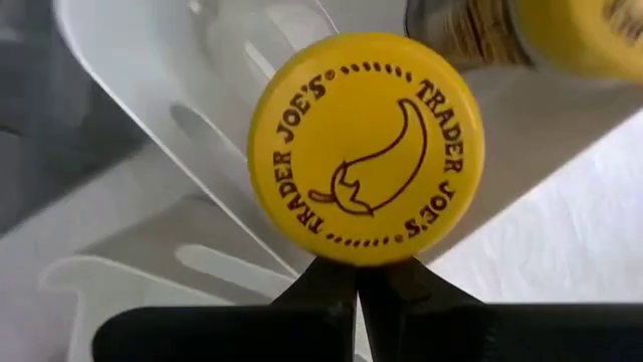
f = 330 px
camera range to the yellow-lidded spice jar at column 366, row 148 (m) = 0.067
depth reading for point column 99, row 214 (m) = 0.200
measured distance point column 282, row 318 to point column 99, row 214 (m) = 0.214
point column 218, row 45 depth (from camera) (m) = 0.164
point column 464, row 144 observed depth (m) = 0.066
